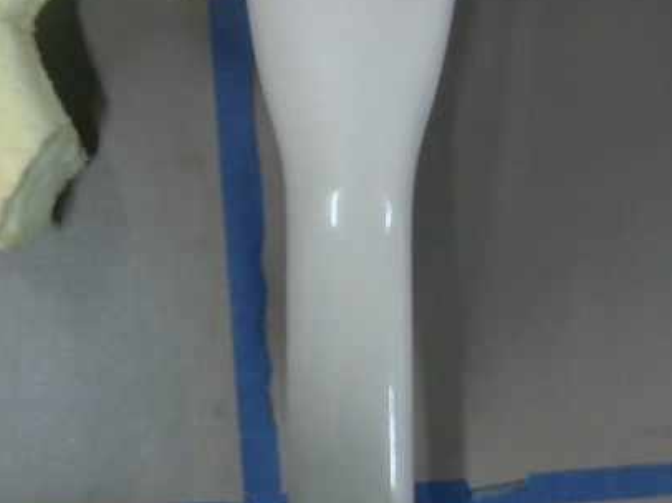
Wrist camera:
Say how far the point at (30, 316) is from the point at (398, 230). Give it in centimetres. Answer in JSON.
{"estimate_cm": 9.8}
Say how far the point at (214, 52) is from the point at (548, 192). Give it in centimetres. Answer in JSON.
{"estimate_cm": 8.7}
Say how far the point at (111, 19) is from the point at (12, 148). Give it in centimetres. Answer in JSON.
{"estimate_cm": 3.7}
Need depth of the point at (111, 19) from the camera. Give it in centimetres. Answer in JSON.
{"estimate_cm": 17.1}
